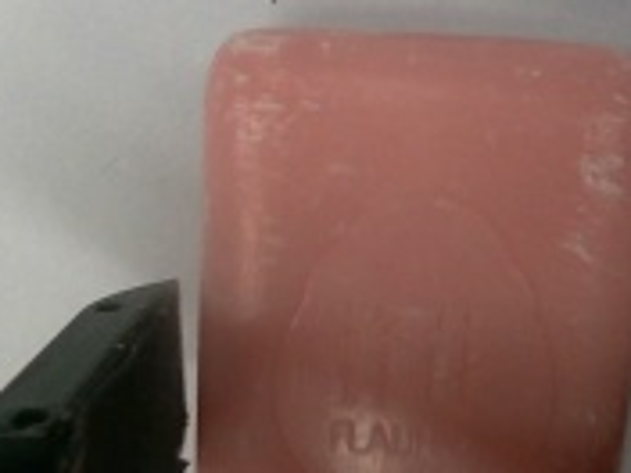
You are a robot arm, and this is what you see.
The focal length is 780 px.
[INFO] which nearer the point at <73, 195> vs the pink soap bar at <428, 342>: pink soap bar at <428, 342>
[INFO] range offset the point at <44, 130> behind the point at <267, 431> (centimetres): 2.9
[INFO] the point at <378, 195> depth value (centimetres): 8.8
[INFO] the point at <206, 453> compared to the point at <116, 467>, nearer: point at <116, 467>
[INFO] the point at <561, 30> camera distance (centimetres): 11.2
